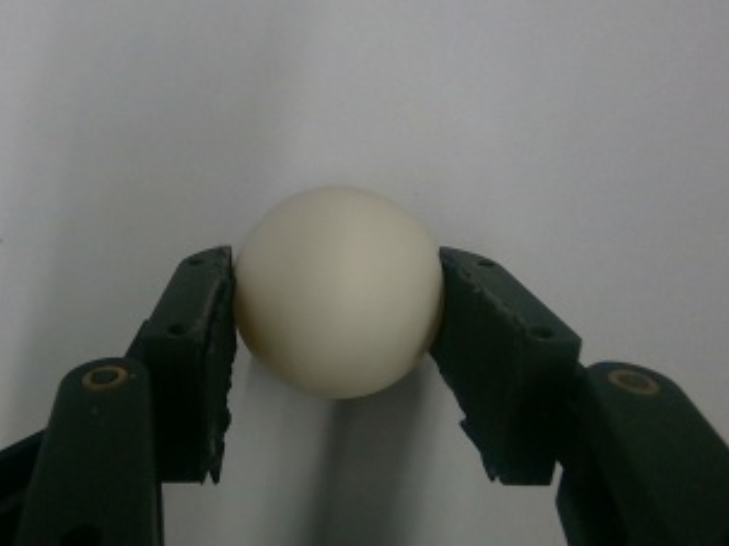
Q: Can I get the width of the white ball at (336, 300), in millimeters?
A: ~33 millimeters
